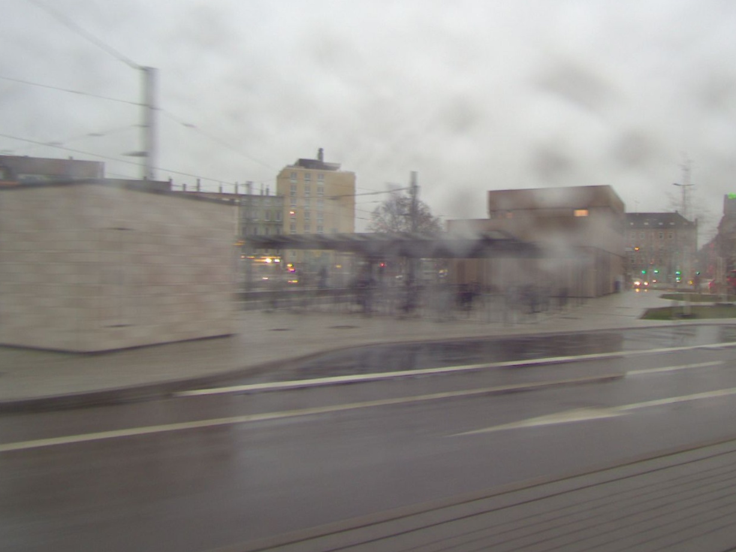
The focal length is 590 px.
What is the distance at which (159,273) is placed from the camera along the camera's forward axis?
11.5m

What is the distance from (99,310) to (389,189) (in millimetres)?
6011

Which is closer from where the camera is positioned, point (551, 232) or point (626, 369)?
point (626, 369)

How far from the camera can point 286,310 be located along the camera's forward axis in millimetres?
19114

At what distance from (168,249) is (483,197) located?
3671 cm

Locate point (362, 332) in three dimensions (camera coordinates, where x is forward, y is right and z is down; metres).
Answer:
(12.54, -0.09, 1.15)

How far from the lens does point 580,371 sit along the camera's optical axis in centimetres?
851

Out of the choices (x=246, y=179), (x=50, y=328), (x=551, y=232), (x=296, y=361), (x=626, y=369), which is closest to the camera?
(x=626, y=369)

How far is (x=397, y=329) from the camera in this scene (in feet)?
45.2

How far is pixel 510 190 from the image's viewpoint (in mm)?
44602

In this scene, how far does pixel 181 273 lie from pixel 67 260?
2154 millimetres

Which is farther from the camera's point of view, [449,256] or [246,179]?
[246,179]

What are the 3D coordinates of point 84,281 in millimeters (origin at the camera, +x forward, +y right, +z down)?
(10157, -4716, 90)

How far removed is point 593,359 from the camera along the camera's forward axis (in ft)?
31.4

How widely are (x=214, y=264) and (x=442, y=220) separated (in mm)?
26151

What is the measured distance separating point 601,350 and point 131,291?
866 centimetres

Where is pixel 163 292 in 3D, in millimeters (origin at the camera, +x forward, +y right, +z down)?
(11598, -3924, 295)

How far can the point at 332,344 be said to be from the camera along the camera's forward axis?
11.1m

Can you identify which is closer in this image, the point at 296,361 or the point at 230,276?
the point at 296,361

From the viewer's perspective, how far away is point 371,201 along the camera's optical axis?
12514mm

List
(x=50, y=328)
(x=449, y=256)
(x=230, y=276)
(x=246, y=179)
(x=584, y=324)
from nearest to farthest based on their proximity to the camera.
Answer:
(x=50, y=328), (x=230, y=276), (x=584, y=324), (x=449, y=256), (x=246, y=179)

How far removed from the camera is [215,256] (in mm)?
12807

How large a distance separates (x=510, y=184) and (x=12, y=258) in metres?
38.3
